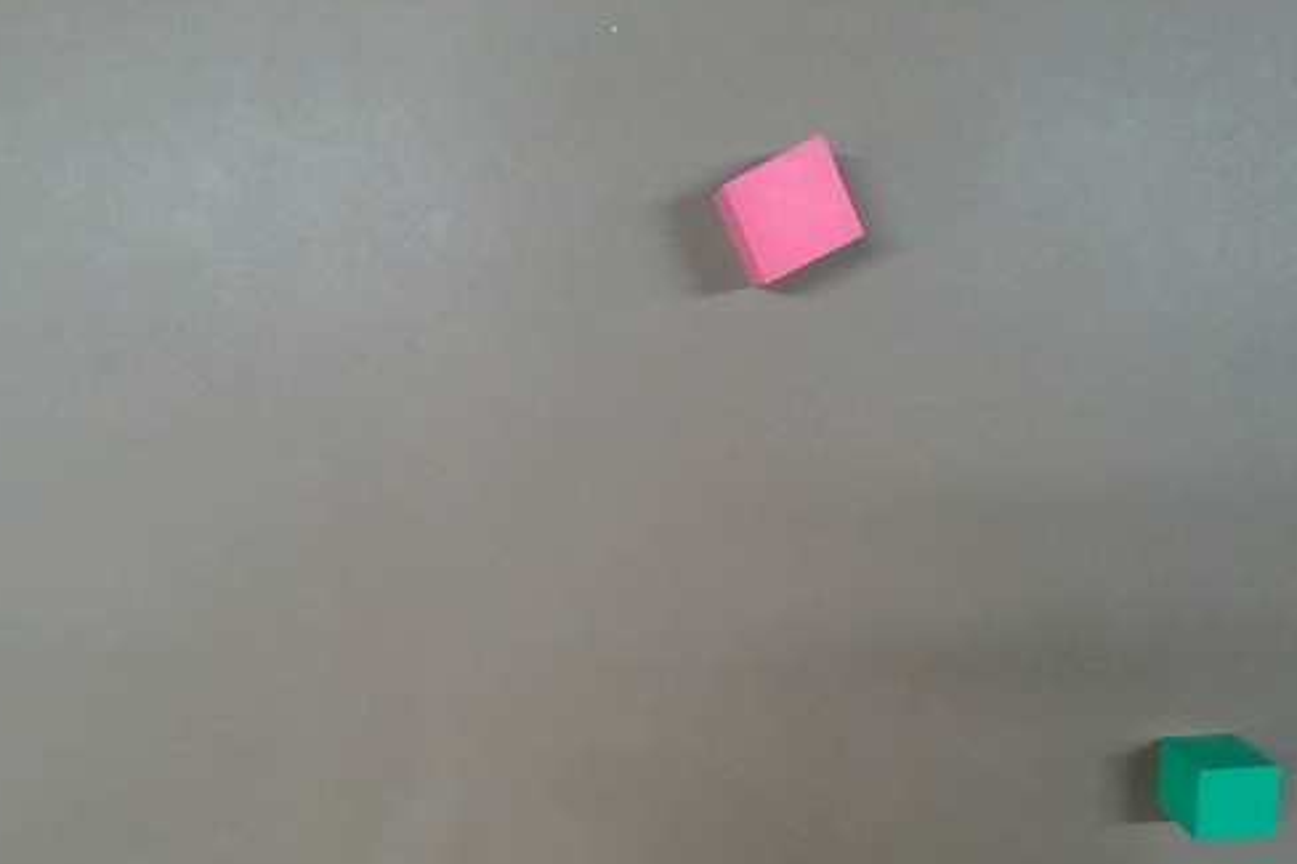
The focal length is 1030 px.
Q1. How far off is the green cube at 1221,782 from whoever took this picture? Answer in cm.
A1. It's roughly 64.2cm from the lens.

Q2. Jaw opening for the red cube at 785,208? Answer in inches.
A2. Approximately 2.7in.

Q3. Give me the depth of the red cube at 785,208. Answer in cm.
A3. 56.4cm.

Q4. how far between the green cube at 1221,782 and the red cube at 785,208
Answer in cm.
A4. About 44.9cm.

